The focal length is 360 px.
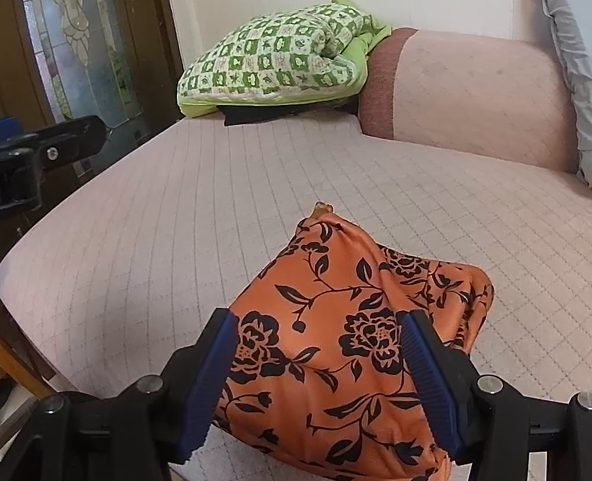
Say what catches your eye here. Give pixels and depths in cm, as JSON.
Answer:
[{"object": "garment", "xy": [339, 275], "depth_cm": 33.3}]

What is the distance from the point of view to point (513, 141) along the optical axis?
1.894ft

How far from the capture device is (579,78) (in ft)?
1.348

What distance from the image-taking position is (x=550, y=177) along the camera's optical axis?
0.516 m

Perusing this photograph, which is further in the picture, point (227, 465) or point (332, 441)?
point (227, 465)

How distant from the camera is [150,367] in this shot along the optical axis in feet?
1.140

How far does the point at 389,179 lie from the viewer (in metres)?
0.575

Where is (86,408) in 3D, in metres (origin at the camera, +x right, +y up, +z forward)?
(-0.057, -0.046, 0.076)

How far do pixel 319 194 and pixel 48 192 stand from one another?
0.924 meters

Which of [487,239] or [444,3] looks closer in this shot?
[487,239]

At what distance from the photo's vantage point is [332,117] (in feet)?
2.668

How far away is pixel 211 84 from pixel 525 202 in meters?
0.693

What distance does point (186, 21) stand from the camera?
1.101m

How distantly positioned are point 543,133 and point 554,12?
0.276 metres

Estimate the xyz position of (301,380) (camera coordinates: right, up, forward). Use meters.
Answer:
(0.003, -0.102, 0.243)

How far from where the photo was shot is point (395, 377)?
0.233 meters

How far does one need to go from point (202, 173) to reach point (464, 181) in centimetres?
49.2

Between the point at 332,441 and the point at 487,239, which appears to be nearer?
the point at 332,441
